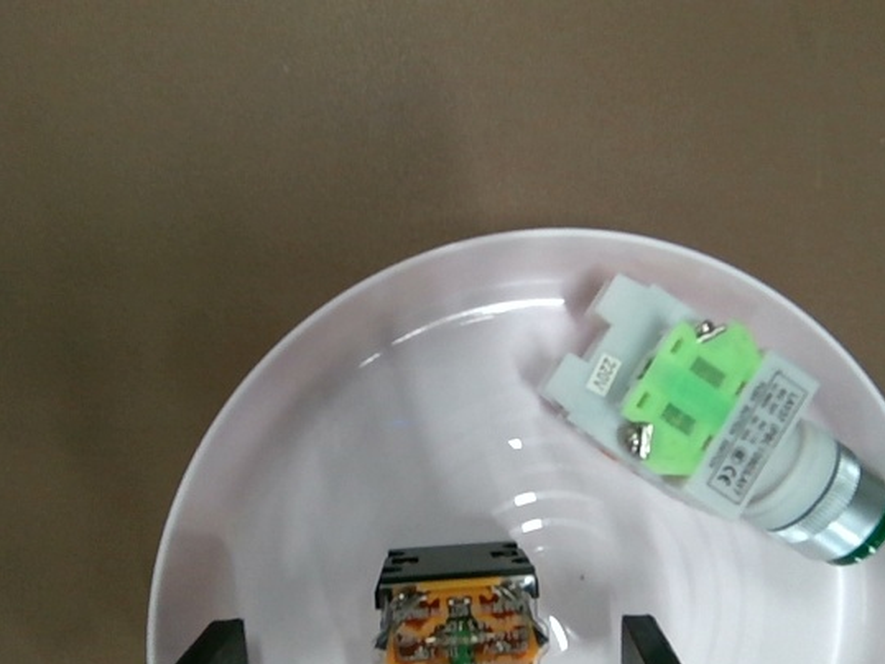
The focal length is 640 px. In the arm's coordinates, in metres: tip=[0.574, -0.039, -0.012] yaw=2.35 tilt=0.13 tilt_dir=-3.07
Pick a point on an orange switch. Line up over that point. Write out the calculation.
Orange switch: at (458, 656)
Going straight down, the gripper lands at: (434, 628)
Gap right in the picture ≈ 0.004 m
Gap up in the picture ≈ 0.006 m (measured parallel to the ground, though from here the point appears below the landing spot)
Picture right, in the arm's axes = (cos(yaw), sin(yaw)) = (cos(2.35), sin(2.35)) = (-0.703, 0.711)
Picture up, in the arm's axes = (-sin(yaw), cos(yaw)) = (-0.711, -0.703)
Move = gap right × picture right + gap up × picture up = 0.004 × (-0.703, 0.711) + 0.006 × (-0.711, -0.703) = (-0.007, -0.001) m
Goal = tip + move = (0.574, -0.039) + (-0.007, -0.001) = (0.567, -0.040) m
Distance to move = √((-0.007)² + (-0.001)²) = 0.007 m
Lined up already (within 0.02 m)? 0.007 < 0.02, so yes
